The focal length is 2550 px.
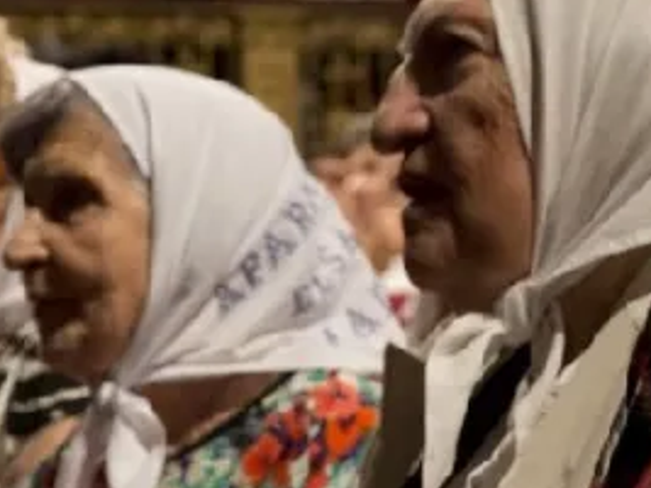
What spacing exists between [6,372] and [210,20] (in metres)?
5.50

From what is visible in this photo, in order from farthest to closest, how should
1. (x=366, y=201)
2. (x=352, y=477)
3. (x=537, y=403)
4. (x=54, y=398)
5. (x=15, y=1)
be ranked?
(x=15, y=1) → (x=366, y=201) → (x=54, y=398) → (x=352, y=477) → (x=537, y=403)

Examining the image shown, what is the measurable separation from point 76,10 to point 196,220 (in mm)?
5920

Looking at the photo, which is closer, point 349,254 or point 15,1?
point 349,254

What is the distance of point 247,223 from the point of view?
289 centimetres

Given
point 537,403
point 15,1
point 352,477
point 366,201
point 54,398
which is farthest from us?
point 15,1

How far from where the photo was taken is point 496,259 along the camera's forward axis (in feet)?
7.45

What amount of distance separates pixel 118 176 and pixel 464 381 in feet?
2.44

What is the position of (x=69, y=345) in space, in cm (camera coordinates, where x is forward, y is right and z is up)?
(287, -29, -11)

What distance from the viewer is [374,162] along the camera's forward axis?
5.42 metres

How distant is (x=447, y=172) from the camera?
2.28m

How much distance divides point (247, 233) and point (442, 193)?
626 mm

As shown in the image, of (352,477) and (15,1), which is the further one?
(15,1)

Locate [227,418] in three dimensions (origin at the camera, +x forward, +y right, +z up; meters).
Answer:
(2.76, -0.11, -0.19)

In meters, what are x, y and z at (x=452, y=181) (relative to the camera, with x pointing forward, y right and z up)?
(2.28, 0.11, 0.06)

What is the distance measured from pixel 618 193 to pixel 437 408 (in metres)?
0.25

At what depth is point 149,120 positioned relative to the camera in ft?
9.52

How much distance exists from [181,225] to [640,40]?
78 cm

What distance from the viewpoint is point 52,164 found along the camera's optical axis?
292 centimetres

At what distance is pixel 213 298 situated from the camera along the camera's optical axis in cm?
281

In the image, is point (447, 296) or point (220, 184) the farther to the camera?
point (220, 184)

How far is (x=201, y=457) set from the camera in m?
2.73

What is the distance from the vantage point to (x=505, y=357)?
2298 millimetres
